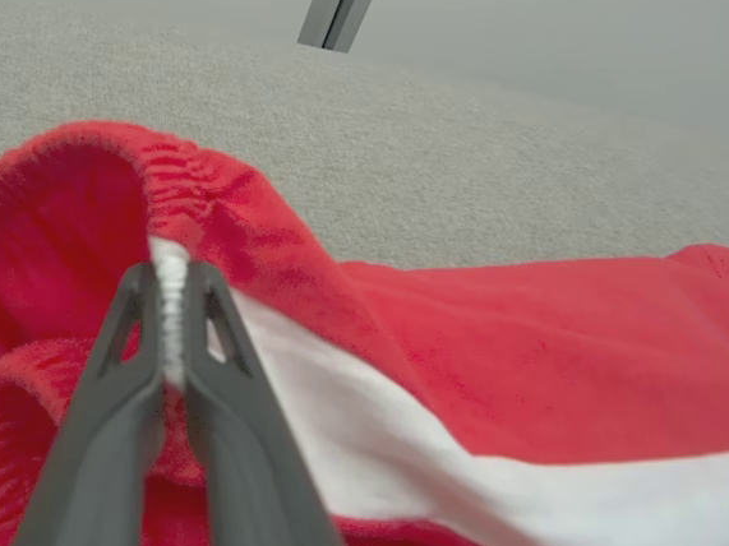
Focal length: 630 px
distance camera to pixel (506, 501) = 13.1 centimetres
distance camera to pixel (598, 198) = 34.2 centimetres
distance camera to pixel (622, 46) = 80.6 centimetres
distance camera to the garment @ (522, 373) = 16.4 centimetres
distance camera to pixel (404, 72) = 41.1 centimetres
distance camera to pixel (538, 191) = 32.4 centimetres
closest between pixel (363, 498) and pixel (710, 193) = pixel (363, 498)
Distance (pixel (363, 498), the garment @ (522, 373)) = 5.7 centimetres
